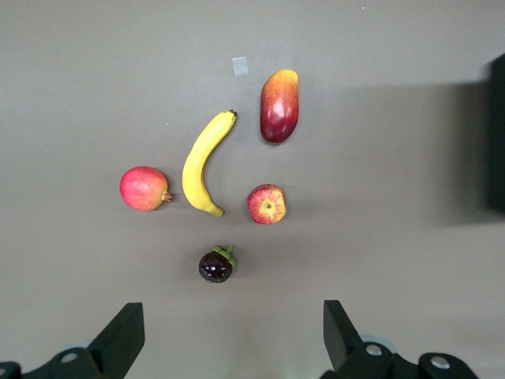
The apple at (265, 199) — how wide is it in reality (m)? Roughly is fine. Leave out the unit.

0.06

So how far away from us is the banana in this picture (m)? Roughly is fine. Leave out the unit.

0.51

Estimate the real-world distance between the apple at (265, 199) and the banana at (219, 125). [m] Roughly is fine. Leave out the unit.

0.14

